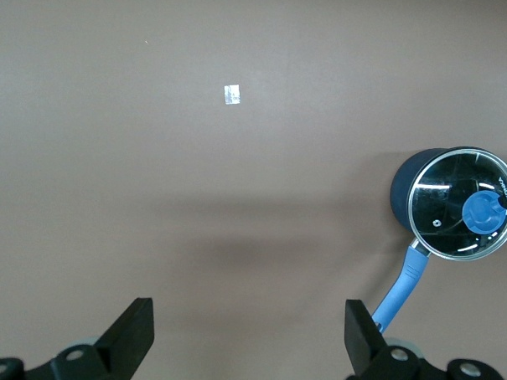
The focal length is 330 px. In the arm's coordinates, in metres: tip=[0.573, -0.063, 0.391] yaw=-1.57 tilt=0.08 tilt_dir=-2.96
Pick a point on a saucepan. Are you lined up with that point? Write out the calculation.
Saucepan: pixel (453, 204)
Where the gripper would land: (261, 180)
Offset right in the image ≈ 0.279 m
Offset up in the image ≈ -0.025 m
Image right, in the arm's axes = (cos(yaw), sin(yaw)) = (cos(-1.57), sin(-1.57)) = (0.001, -1.000)
Image up, in the arm's axes = (-sin(yaw), cos(yaw)) = (1.000, 0.001)
Move = offset right × image right + offset up × image up = 0.279 × (0.001, -1.000) + (-0.025) × (1.000, 0.001) = (-0.025, -0.279) m
New position = tip + move = (0.573, -0.063) + (-0.025, -0.279) = (0.548, -0.342) m
Length of the move = √((-0.025)² + (-0.279)²) = 0.280 m
Lined up (within 0.02 m)? 0.280 ≥ 0.02, so no
